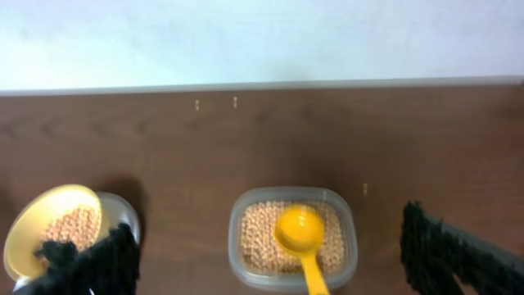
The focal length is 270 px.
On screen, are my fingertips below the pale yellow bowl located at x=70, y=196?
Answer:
yes
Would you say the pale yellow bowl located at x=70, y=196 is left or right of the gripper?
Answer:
left
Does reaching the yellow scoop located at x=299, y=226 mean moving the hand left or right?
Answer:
right
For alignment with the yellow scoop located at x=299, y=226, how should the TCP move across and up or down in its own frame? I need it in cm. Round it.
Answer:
right by 5; down by 17
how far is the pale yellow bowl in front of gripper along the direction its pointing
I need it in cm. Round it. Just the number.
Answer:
24
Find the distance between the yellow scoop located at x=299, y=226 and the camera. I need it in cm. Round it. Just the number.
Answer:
35
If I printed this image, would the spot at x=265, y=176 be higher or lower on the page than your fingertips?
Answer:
higher
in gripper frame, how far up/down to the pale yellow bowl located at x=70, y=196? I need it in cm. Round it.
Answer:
down by 15
